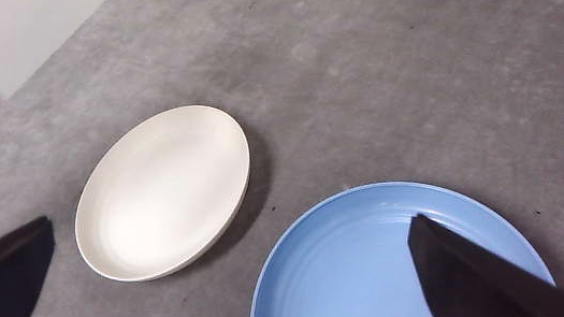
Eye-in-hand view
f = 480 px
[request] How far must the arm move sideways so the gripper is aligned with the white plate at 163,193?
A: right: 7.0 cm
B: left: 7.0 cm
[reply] B
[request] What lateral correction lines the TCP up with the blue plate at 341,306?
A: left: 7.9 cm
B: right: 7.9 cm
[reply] B
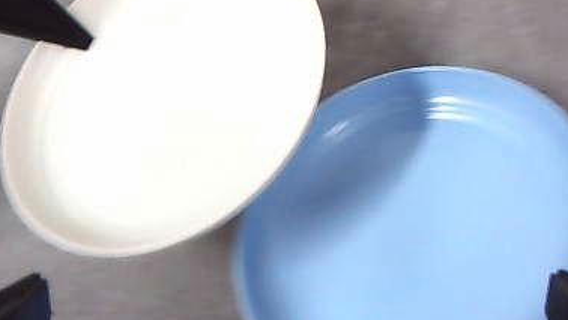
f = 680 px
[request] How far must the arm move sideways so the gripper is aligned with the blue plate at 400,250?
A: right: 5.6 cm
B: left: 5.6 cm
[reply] A
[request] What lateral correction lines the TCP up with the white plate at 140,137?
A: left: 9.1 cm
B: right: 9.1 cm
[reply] A
